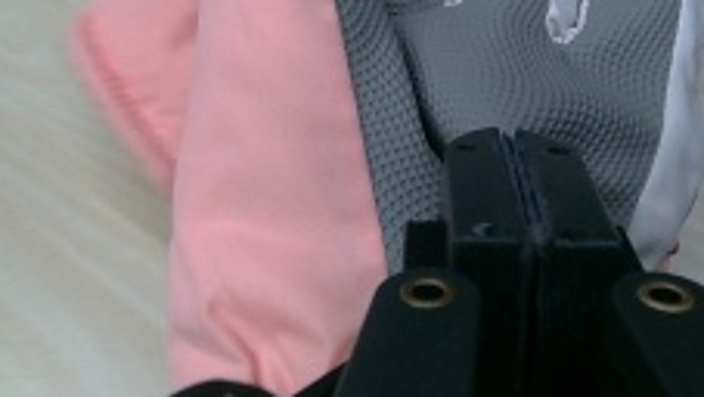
What's the 3D distance the point at (373,243) to the point at (426,314)? [meters] Leave out the unit.
0.042
Is the separation between the point at (426,314) and the camera under 0.05 metres? Reply YES or NO.
NO.
From this vantage point, how far off is the point at (265,119)? [meters] Leave out the unit.
0.128
What's the distance from my viewpoint to the point at (373,243)? [meters] Leave out the unit.
0.109
Which object, the point at (494,252) or the point at (621,196), has more distance to the camera?
point at (621,196)
